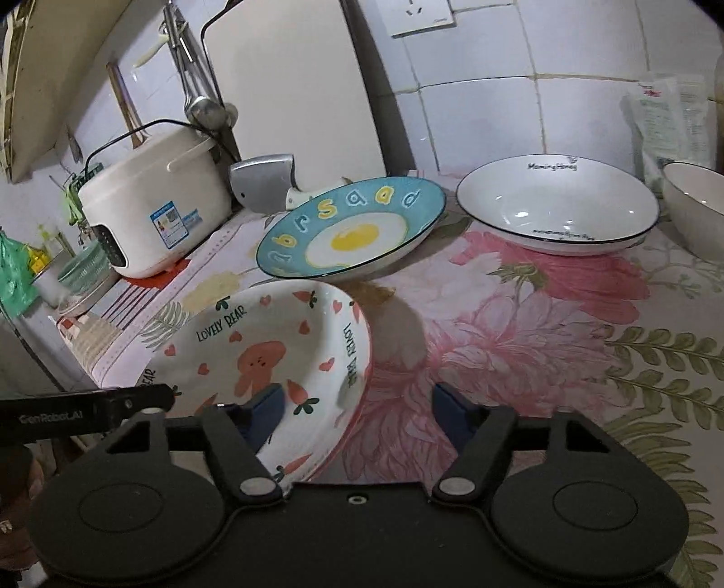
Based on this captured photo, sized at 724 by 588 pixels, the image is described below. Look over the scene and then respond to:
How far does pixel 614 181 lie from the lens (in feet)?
0.922

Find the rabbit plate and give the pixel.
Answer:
[267,356]

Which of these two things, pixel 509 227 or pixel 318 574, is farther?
pixel 509 227

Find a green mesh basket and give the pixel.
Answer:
(83,271)

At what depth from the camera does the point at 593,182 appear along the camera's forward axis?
30.6 centimetres

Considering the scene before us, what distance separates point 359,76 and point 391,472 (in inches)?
16.63

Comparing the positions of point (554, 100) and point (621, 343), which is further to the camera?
point (554, 100)

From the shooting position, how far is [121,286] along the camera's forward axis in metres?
0.536

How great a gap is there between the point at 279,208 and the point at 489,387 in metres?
0.450

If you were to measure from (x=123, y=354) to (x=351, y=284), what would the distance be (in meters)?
0.313

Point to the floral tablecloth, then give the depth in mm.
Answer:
[520, 343], 194 mm

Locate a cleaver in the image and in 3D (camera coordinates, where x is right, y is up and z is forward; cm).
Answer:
(263, 182), at (-15.6, 21.4, 51.3)

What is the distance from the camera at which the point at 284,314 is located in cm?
23.6

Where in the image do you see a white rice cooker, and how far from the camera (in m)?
[154,211], 0.442 m

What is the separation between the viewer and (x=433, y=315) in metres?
0.238

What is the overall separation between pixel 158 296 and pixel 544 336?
19.16 inches

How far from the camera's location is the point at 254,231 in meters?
0.476

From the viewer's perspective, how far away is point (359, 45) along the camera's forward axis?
0.345m

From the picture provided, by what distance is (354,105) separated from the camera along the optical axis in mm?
375

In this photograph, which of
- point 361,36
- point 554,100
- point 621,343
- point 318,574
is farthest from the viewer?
point 361,36

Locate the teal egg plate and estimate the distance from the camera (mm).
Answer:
(348,230), 382 mm

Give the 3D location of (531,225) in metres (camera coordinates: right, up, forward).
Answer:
(0.166, 0.081, 0.282)

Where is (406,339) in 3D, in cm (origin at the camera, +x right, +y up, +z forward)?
(3.4, -2.0, 23.0)
